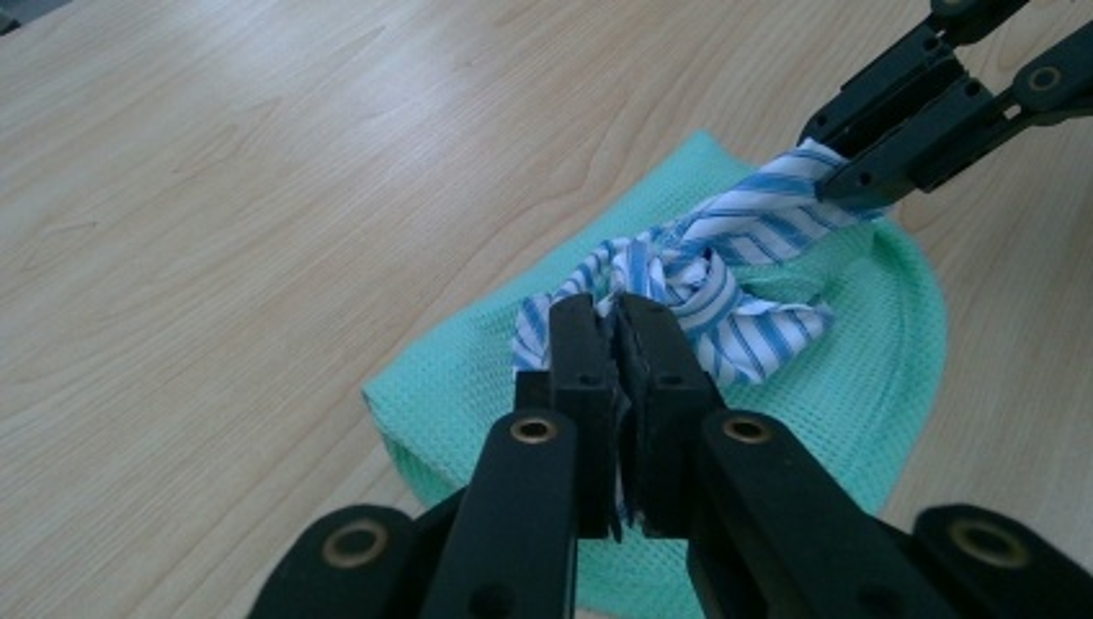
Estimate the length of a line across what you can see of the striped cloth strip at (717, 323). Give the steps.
Physical size ≈ 4.6 cm
Edges: (668, 225), (747, 382)
Size in the image = √((747 − 668)² + (382 − 225)²) = 176 px
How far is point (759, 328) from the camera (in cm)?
14.6
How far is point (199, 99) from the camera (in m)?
0.281
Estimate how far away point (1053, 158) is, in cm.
22.6
